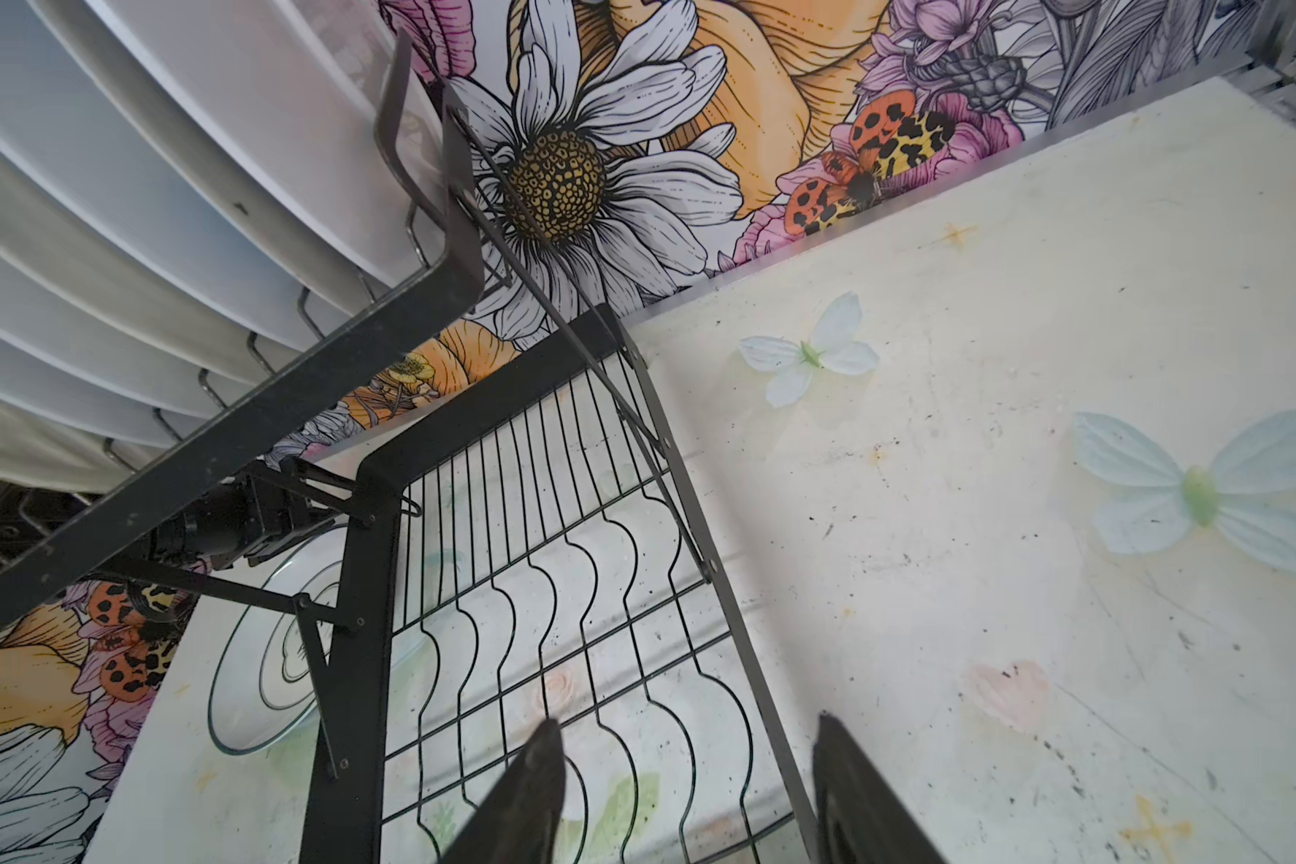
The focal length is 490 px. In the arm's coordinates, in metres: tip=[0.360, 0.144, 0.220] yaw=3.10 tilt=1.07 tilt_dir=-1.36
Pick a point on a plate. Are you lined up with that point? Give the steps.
Plate: at (226, 56)
Spot straight below the gripper: (844, 771)
Offset right in the picture ≈ -0.082 m
Offset up in the picture ≈ 0.140 m
Picture right, in the arm's axes = (cos(yaw), sin(yaw)) = (cos(3.10), sin(3.10)) = (-0.999, 0.042)
Picture up, in the arm's axes = (-sin(yaw), cos(yaw)) = (-0.042, -0.999)
Move = offset right × picture right + offset up × picture up = -0.082 × (-0.999, 0.042) + 0.140 × (-0.042, -0.999) = (0.076, -0.143) m
Goal = tip + move = (0.360, 0.144) + (0.076, -0.143) = (0.436, 0.001) m
Distance to move = √(0.076² + (-0.143)²) = 0.162 m
Lined up (within 0.02 m)? 0.162 ≥ 0.02, so no
